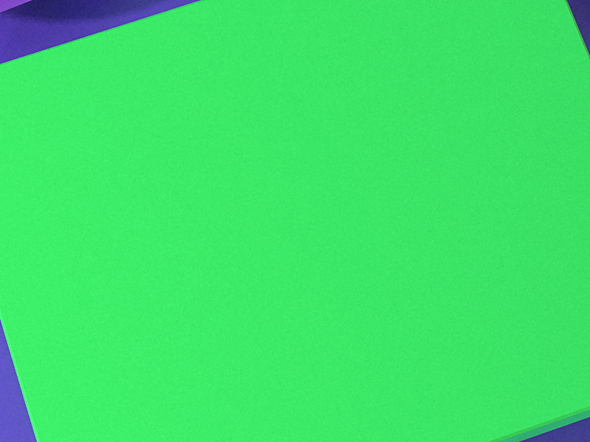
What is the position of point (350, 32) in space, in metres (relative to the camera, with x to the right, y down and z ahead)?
(0.016, -0.054, 0.419)

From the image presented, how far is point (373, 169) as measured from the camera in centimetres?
40.9

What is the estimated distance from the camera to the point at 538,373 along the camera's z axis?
15.54 inches

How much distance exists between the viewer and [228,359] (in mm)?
396

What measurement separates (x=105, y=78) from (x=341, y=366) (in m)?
0.106

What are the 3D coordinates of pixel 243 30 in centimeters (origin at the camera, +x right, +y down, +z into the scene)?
(-1.5, -5.5, 41.9)

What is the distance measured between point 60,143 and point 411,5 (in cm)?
10.8

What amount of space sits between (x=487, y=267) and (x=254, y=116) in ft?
0.255

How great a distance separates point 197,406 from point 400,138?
94 millimetres

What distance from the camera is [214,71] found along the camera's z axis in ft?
1.364

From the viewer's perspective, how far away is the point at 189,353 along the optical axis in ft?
1.299

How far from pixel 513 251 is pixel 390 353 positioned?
4.5cm

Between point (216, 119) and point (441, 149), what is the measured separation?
6.4cm

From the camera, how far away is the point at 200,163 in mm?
409

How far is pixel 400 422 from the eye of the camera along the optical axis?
39.1cm

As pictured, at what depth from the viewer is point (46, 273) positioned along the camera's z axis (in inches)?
15.80

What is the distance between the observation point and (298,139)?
1.348 feet

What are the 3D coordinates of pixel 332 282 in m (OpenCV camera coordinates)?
(0.010, 0.017, 0.401)
